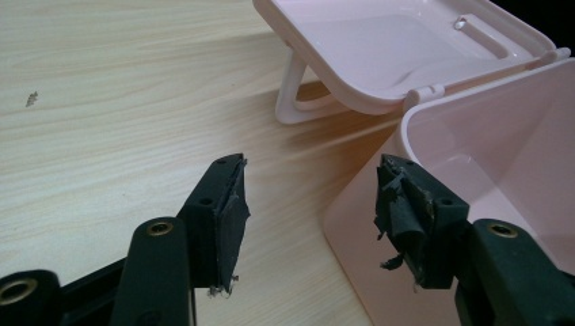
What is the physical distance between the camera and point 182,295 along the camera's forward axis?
0.05 m

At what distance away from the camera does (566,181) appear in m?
0.26

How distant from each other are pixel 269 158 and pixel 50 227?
0.16 m

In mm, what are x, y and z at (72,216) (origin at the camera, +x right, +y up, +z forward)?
(-147, -37, 200)

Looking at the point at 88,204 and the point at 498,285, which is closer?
the point at 498,285

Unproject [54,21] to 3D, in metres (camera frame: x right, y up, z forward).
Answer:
(-0.223, 0.136, 0.281)

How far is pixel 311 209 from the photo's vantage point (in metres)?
0.25

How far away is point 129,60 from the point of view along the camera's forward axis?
0.915 feet

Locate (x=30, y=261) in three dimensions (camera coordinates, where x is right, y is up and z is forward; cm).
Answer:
(-16.1, -6.1, 18.3)

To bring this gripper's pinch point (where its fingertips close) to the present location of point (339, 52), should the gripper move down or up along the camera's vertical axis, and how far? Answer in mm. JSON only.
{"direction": "up", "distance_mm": 90}

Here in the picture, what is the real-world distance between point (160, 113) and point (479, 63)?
0.863 ft

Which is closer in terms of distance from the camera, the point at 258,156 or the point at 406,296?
the point at 406,296

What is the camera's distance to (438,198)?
0.08 m

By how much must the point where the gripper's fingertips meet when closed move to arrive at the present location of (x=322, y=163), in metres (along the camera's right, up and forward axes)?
(0.023, 0.007, 0.160)

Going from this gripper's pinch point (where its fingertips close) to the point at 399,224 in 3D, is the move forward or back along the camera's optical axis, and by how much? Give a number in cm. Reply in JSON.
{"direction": "back", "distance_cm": 3.2}

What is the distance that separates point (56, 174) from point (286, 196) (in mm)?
172

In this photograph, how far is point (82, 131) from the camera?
23.3 cm

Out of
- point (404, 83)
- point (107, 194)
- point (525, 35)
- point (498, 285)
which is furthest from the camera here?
point (525, 35)

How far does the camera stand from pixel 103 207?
0.684ft

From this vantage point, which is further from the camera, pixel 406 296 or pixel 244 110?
pixel 244 110

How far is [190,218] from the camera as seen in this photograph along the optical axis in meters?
0.07

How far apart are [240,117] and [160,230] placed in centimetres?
21.7

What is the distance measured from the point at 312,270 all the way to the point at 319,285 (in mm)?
11

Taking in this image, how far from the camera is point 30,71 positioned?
0.814 feet

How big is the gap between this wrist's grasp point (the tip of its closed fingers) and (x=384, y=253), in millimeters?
89

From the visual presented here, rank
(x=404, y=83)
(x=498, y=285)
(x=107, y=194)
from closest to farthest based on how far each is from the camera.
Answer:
(x=498, y=285) < (x=404, y=83) < (x=107, y=194)
